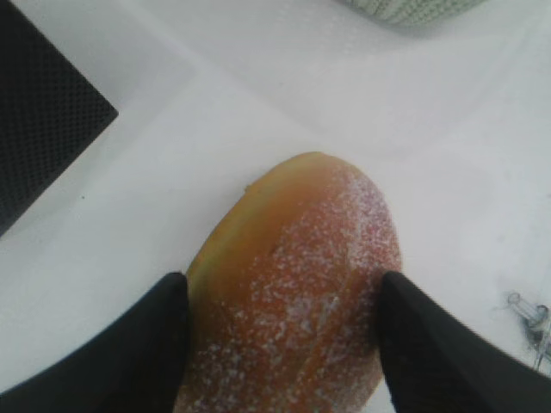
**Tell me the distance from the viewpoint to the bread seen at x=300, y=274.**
4.3 inches

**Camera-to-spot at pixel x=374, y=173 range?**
7.0 inches

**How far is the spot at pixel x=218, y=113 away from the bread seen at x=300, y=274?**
3.7 inches

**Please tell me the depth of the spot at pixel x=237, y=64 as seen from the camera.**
7.1 inches

